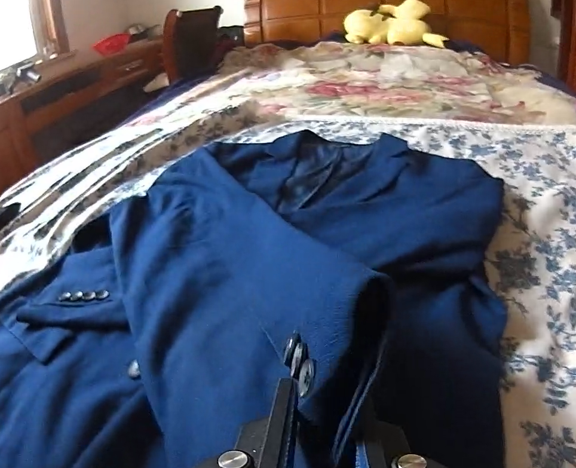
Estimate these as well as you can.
What's the distance to the spot at [423, 131] from the camera position? (Unit: centimetres) 61.0
What's farther from the viewpoint: the spot at [156, 462] or the spot at [153, 186]? spot at [153, 186]
camera to the spot at [93, 36] distance pls
(Unit: centimetres) 173.2
I need to know: is the spot at [451, 104] nearer the camera than the spot at [265, 101] is? (yes/no) Yes.
What distance is the spot at [276, 461] from the camera at? (Unit: centimetres) 7.1
